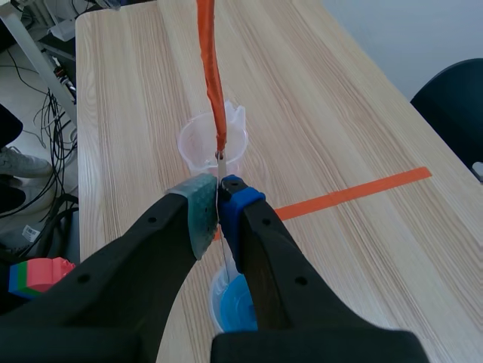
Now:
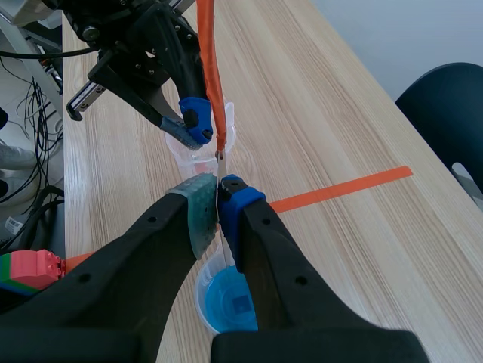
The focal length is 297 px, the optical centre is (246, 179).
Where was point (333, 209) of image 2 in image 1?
[349, 212]
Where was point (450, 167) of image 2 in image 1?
[470, 167]
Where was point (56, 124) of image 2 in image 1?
[71, 133]
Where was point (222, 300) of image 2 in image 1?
[237, 308]
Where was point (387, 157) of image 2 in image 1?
[404, 158]
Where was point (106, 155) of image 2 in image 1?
[119, 162]
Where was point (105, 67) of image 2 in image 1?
moved
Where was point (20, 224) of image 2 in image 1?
[37, 232]
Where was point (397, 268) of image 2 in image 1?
[418, 273]
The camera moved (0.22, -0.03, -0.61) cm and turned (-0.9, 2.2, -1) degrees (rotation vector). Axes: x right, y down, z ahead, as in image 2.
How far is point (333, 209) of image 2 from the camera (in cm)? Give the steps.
In image 1: (349, 212)
Lens distortion: small
Without the rotation = (349, 212) rotated by (0.9, -2.2, 1) degrees = (336, 209)
Parallax in x = 336 − 333 = 3 px, too small to triangulate
Depth ≈ 44.3 cm
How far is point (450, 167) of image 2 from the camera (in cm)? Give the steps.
In image 1: (470, 167)
Lens distortion: small
Without the rotation = (470, 167) rotated by (0.9, -2.2, 1) degrees = (453, 166)
Parallax in x = 453 − 450 = 3 px, too small to triangulate
Depth ≈ 54.1 cm
